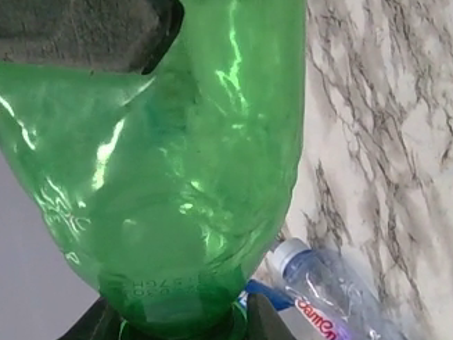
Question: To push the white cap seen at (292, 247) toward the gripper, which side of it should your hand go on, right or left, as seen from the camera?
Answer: right

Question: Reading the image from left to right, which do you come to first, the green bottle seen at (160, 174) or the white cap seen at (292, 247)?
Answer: the green bottle

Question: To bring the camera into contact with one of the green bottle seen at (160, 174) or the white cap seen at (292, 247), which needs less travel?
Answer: the green bottle

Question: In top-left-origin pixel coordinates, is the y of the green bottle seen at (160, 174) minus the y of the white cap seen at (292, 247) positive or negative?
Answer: negative

